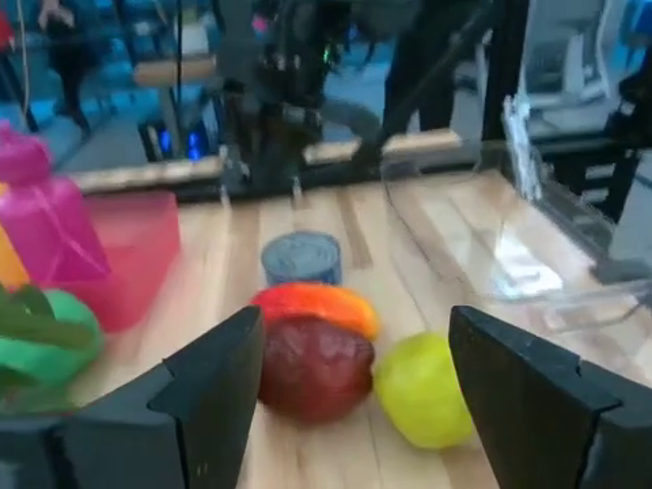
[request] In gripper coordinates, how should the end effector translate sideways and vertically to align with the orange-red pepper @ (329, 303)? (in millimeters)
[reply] Left by 5mm; down by 114mm.
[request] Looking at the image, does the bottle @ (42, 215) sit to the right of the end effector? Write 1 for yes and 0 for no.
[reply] 0
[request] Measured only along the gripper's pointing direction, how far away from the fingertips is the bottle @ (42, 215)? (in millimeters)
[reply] 279mm.
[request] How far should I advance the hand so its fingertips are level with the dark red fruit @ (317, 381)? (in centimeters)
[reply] 15.3cm.
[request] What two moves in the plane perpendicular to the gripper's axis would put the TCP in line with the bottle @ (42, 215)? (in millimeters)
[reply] Left by 261mm; down by 50mm.
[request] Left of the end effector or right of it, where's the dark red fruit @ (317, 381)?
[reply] Left.
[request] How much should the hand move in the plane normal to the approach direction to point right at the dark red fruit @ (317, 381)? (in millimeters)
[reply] Left by 14mm; down by 131mm.
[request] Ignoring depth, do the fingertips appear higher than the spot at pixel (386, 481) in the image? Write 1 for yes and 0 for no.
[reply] 1.
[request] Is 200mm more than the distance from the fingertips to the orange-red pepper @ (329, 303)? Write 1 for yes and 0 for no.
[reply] 0
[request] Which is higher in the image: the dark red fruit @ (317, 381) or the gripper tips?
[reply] The gripper tips.
